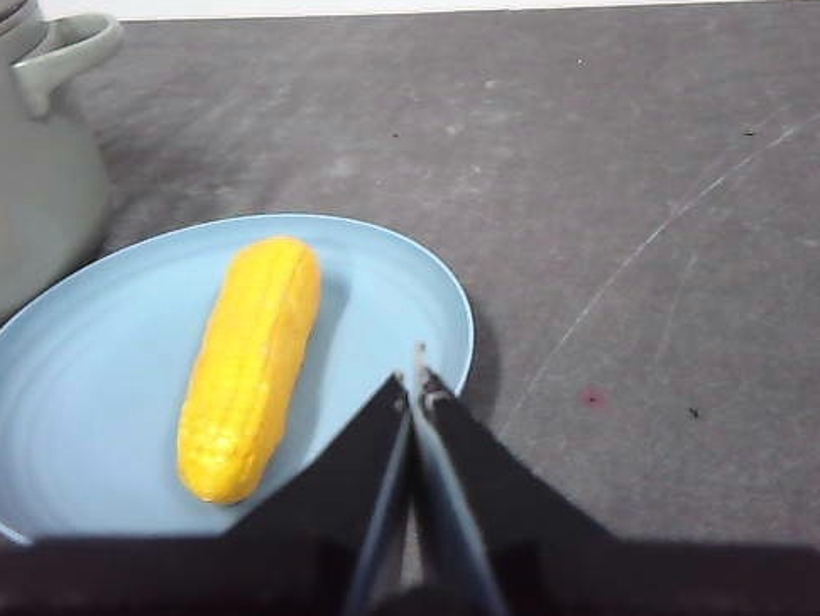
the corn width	3.7 cm.
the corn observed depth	25.6 cm.
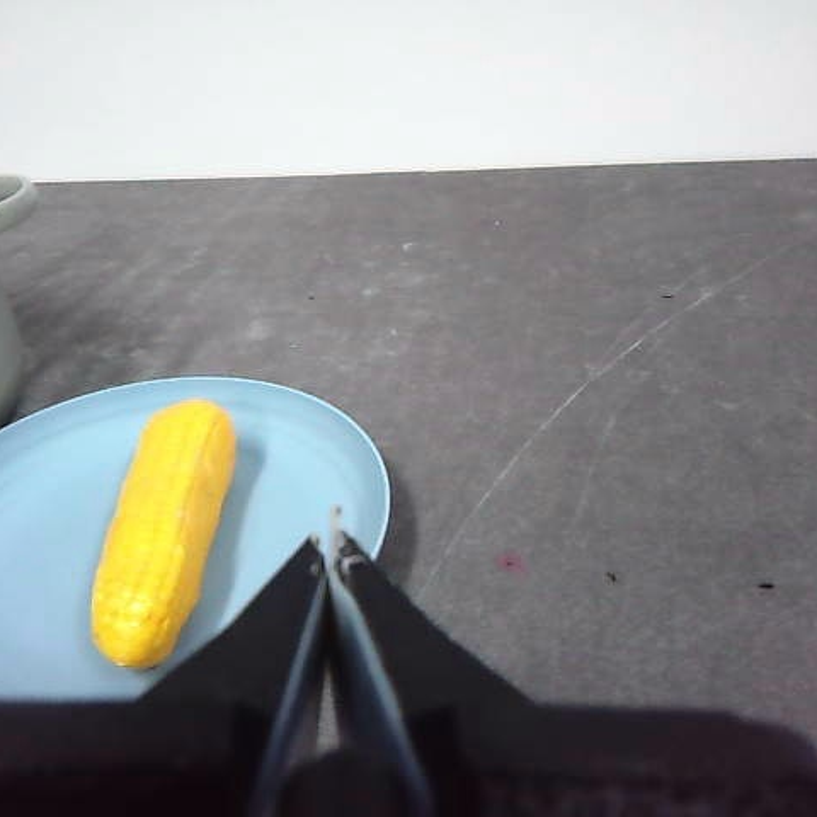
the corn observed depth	26.9 cm.
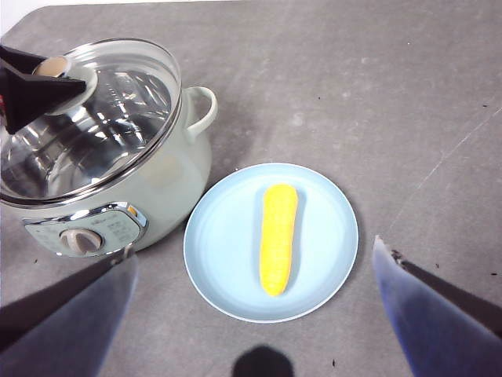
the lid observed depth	49.3 cm.
